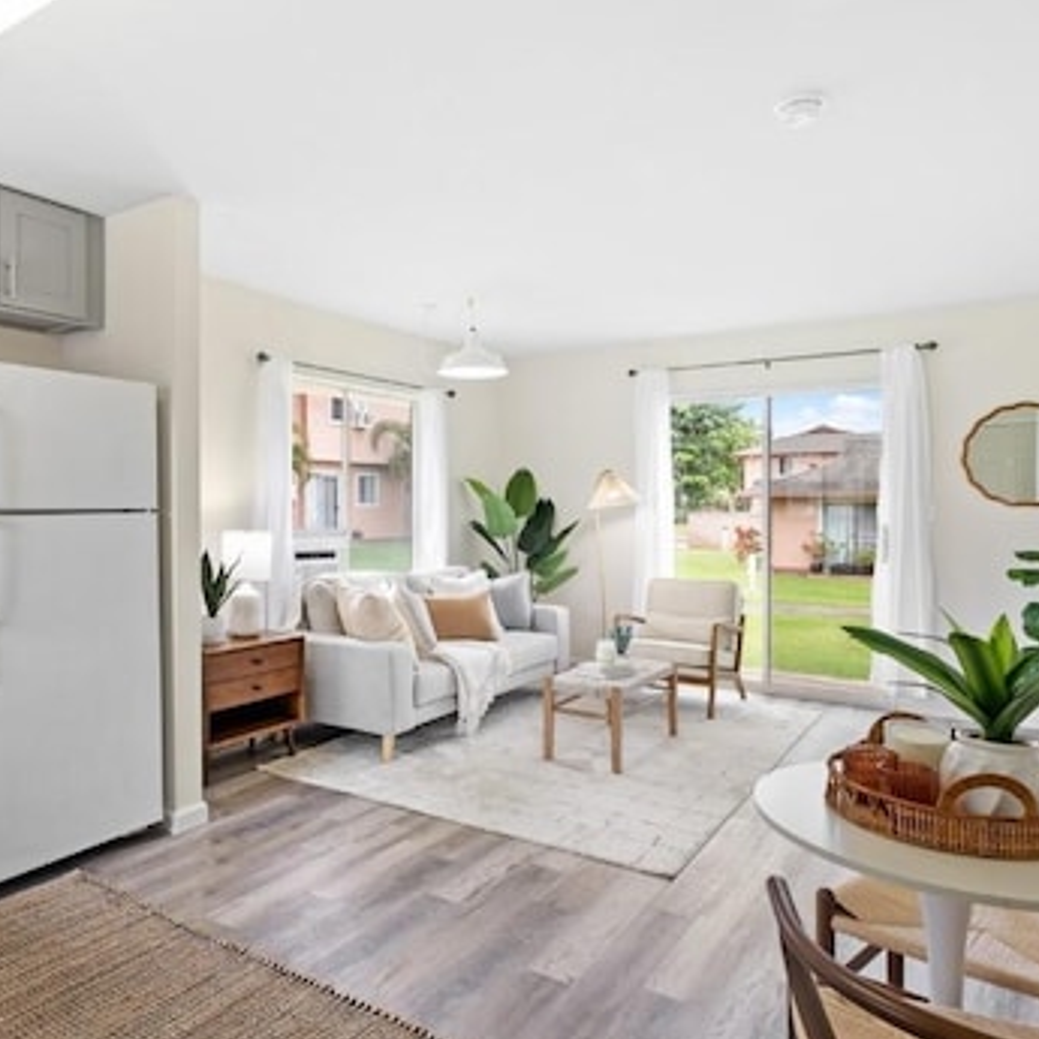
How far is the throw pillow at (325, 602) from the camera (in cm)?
443.0
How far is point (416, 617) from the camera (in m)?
4.574
